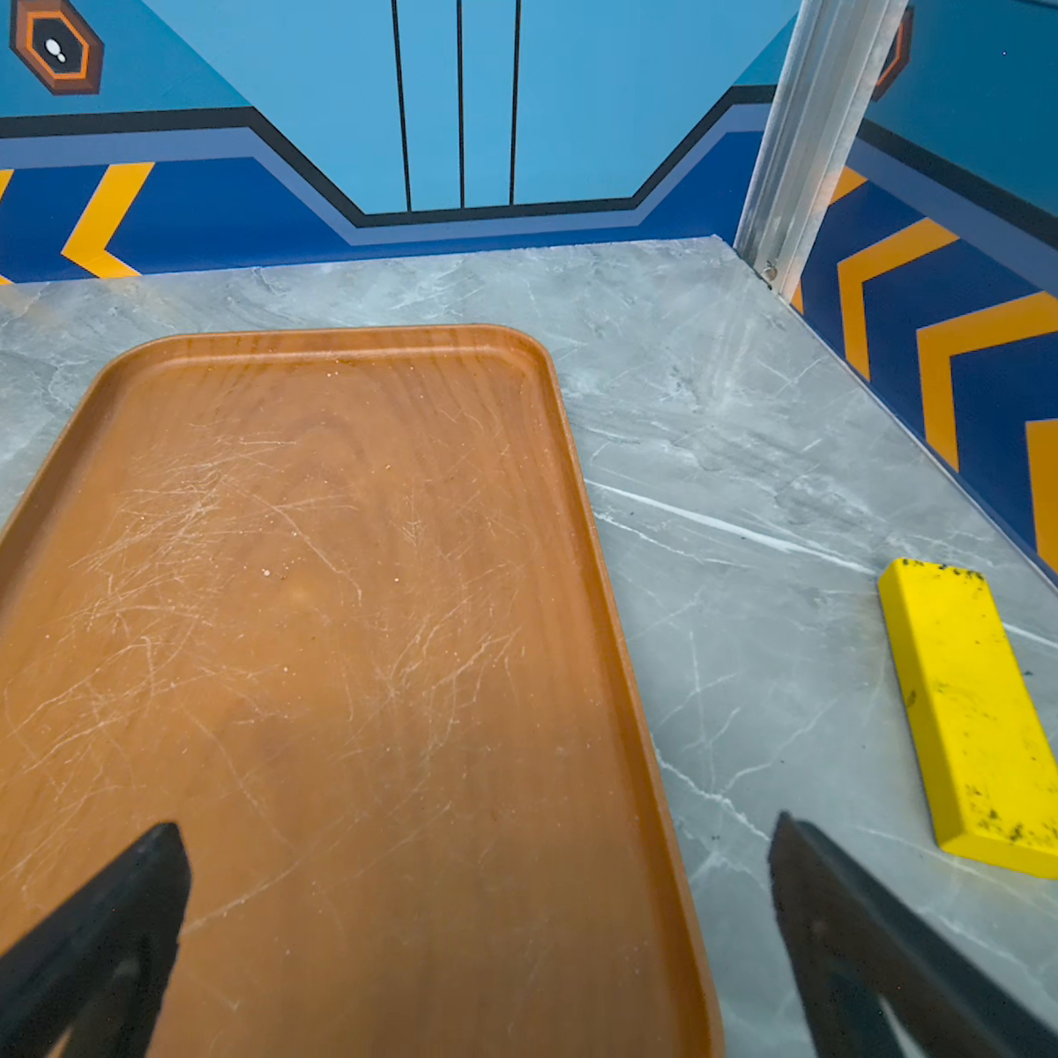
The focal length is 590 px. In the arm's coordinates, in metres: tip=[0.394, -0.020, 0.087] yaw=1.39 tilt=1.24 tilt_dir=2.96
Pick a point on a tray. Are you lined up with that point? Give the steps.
Tray: at (284, 637)
Where the gripper would land, going straight down: (483, 955)
Offset right in the image ≈ -0.069 m
Offset up in the image ≈ 0.085 m
Image right, in the arm's axes = (cos(yaw), sin(yaw)) = (cos(1.39), sin(1.39)) = (0.180, 0.984)
Image up, in the arm's axes = (-sin(yaw), cos(yaw)) = (-0.984, 0.180)
Move = offset right × image right + offset up × image up = -0.069 × (0.180, 0.984) + 0.085 × (-0.984, 0.180) = (-0.096, -0.053) m
Target = tip + move = (0.394, -0.020) + (-0.096, -0.053) = (0.298, -0.073) m
Length of the move = √((-0.096)² + (-0.053)²) = 0.110 m
Lined up (within 0.02 m)? 0.110 ≥ 0.02, so no
